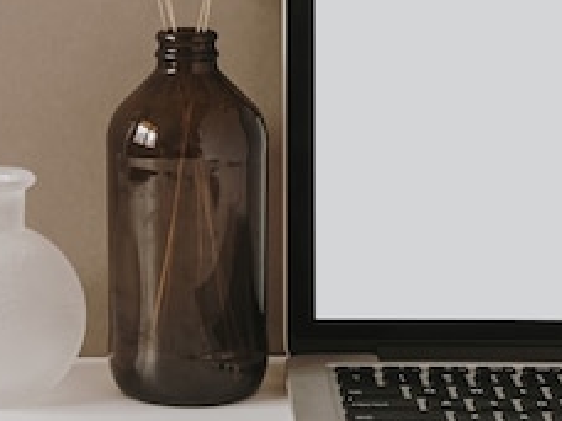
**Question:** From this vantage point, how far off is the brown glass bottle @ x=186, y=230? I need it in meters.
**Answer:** Maybe 1.135 m.

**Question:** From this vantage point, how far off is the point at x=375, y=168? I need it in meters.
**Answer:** Maybe 1.164 m.

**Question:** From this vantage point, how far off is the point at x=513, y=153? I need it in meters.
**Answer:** Maybe 1.164 m.

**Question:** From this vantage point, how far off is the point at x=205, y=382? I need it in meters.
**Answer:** Maybe 1.126 m.

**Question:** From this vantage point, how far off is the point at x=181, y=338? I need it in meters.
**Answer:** Maybe 1.130 m.

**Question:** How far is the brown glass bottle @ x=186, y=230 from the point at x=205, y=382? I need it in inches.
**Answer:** Just about 2.7 in.

